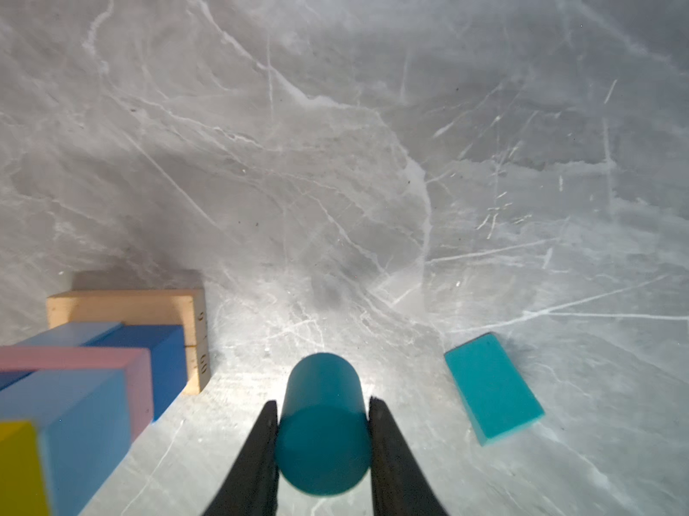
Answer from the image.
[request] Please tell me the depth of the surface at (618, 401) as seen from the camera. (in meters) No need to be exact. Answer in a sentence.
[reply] Relative to the camera, the surface at (618, 401) sits at a depth of 0.18 meters.
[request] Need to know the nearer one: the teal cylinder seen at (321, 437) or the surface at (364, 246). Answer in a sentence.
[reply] Looking at the teal cylinder seen at (321, 437) and the surface at (364, 246), what sits nearer the lens is the teal cylinder seen at (321, 437).
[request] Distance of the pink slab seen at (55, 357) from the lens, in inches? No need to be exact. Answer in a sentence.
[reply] In this image, the depth of the pink slab seen at (55, 357) is roughly 4 inches.
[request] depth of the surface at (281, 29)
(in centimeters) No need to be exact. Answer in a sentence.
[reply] From where the picture was taken, the surface at (281, 29) is about 14 centimeters away.
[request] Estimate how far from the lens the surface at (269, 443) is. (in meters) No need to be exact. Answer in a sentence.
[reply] The estimated depth of the surface at (269, 443) from the camera is 0.07 meters.
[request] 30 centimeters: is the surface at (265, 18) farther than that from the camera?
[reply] no
